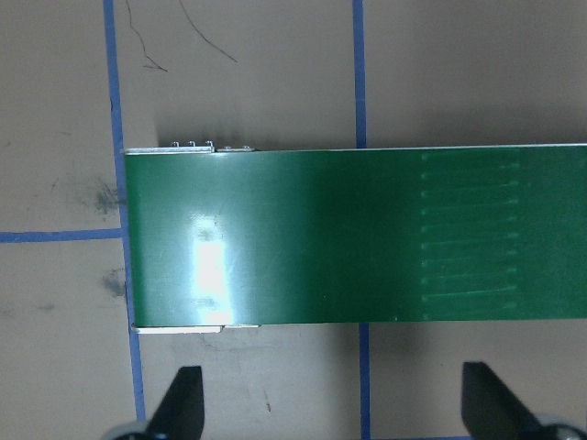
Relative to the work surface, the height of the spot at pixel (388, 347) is 0.0 inches.
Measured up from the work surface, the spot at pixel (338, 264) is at 2.7 inches.
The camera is 17.0 inches above the work surface.
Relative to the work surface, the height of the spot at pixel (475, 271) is 2.7 inches.
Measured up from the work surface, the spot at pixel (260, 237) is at 2.6 inches.
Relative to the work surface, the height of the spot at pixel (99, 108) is 0.0 inches.
